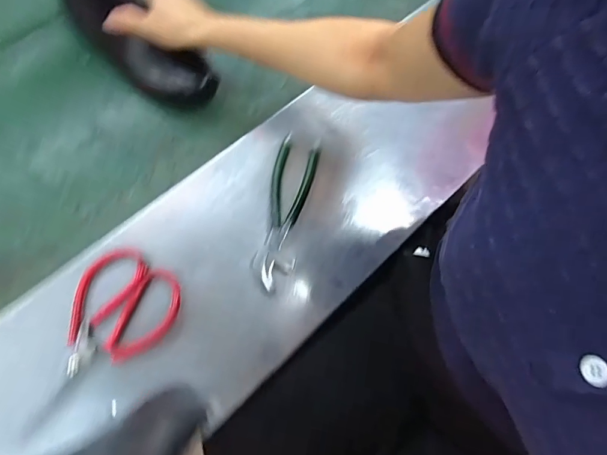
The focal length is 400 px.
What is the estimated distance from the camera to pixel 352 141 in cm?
53.9

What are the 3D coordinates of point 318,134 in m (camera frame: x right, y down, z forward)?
(0.020, -0.127, 0.537)

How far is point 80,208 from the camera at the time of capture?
1.535ft

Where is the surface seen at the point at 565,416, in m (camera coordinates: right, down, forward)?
(0.138, 0.100, 0.222)

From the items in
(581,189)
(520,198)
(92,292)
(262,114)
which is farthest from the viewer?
(262,114)

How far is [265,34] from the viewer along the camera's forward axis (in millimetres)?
423

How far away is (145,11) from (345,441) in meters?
0.550

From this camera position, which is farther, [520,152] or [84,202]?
[84,202]

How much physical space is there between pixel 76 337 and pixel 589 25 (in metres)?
0.461

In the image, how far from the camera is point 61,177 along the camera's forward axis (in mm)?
466

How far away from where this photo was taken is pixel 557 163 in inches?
7.79

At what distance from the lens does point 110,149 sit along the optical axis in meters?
0.481

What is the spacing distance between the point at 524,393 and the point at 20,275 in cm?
49.5

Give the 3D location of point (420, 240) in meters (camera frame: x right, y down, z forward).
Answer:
(0.139, 0.014, 0.487)

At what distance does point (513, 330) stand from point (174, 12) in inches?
17.93

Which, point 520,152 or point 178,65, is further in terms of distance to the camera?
point 178,65

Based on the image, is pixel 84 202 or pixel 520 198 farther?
pixel 84 202

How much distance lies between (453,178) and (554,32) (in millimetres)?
352

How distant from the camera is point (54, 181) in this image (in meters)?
0.465

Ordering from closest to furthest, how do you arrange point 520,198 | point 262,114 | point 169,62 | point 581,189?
point 581,189
point 520,198
point 169,62
point 262,114

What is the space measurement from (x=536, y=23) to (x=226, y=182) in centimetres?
35.1

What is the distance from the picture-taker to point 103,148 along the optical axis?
479 mm

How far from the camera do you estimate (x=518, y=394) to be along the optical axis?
24.5 cm
